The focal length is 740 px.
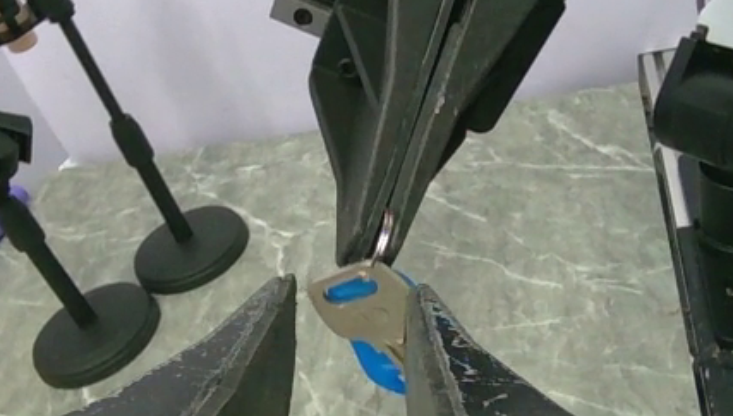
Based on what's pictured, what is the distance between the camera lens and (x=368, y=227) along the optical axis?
0.169 meters

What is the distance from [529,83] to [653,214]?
263 mm

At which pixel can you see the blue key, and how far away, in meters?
(366, 312), 0.173 meters

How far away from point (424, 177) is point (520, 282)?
39.3cm

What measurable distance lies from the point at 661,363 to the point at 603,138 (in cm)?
26.1

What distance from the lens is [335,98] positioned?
0.212 meters

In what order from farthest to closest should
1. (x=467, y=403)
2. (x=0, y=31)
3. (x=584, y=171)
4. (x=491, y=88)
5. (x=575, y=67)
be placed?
1. (x=575, y=67)
2. (x=584, y=171)
3. (x=0, y=31)
4. (x=491, y=88)
5. (x=467, y=403)

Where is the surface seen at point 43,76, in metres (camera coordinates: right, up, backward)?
(-0.393, 0.160, -0.906)

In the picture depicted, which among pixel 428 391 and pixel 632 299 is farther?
pixel 632 299

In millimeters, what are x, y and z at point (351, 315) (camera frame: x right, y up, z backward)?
(-4, -25, -174)

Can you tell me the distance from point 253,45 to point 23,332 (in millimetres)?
374

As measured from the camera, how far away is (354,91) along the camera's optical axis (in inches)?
8.44

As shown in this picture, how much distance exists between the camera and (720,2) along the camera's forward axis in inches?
16.71

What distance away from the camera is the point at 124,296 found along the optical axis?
2.138 ft

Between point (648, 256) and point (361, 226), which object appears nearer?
point (361, 226)

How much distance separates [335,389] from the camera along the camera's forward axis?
0.518 m

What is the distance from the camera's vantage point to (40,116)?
93.9 centimetres

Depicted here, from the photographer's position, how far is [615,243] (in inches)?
21.71
